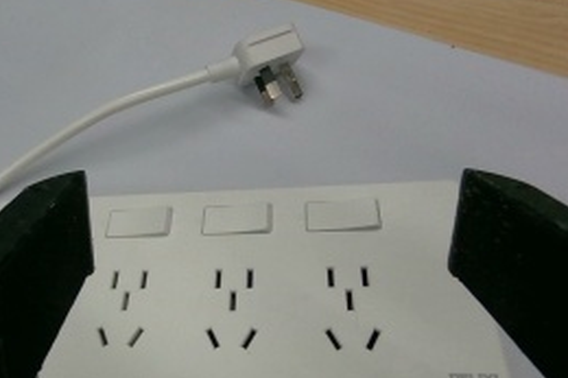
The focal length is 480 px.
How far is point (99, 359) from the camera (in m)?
0.180
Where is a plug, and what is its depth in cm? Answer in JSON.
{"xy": [265, 53], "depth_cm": 24.9}
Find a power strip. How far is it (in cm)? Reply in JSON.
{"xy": [271, 300], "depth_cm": 18.1}
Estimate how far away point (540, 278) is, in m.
0.076
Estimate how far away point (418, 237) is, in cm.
18.5
